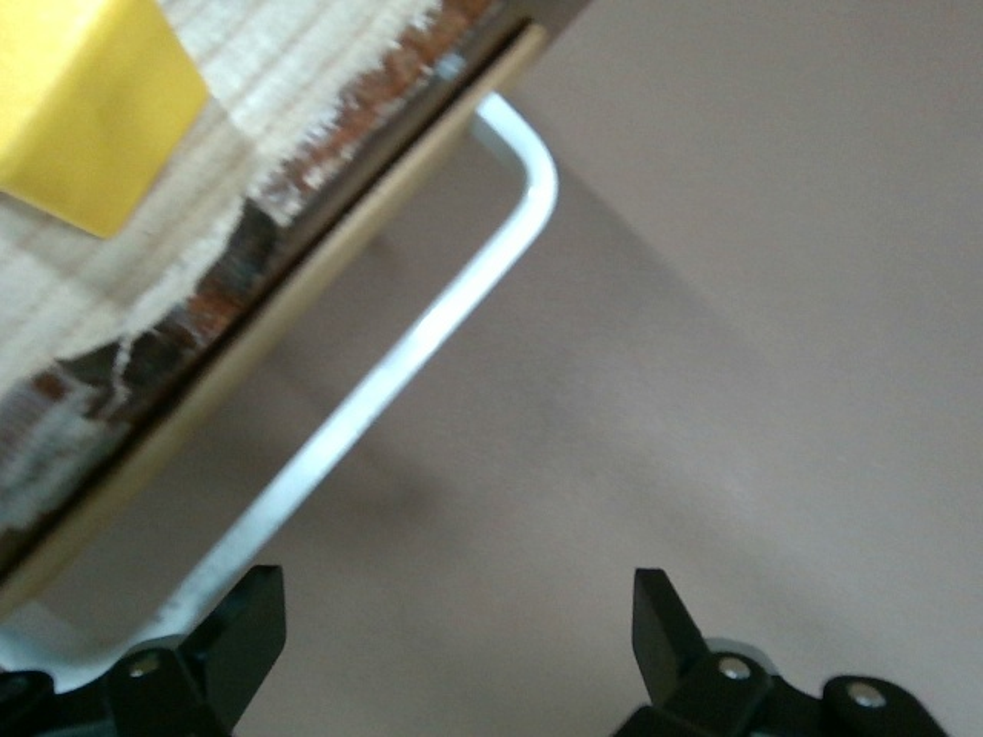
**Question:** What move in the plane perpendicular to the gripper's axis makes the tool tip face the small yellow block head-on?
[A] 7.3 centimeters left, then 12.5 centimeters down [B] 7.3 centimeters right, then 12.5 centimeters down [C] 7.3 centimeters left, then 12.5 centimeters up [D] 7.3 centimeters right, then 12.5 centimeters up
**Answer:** C

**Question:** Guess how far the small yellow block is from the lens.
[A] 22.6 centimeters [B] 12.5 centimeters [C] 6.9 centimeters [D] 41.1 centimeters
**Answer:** B

